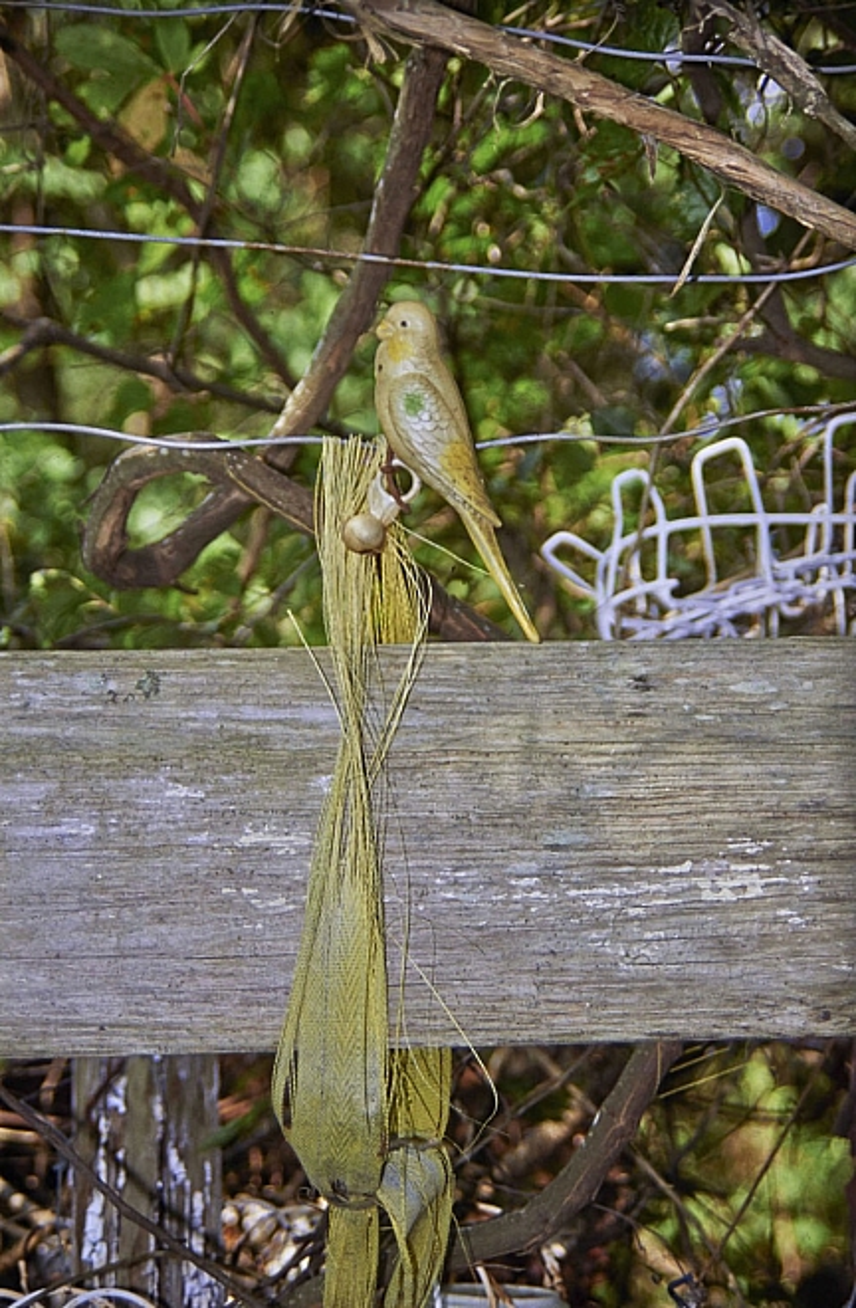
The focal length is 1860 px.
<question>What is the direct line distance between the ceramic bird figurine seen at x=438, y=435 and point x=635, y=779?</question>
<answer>0.16 m</answer>
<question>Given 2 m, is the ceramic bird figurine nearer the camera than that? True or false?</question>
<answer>true</answer>
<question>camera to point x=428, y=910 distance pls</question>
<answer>0.76 m</answer>
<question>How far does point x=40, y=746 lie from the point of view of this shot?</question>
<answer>0.76 m</answer>
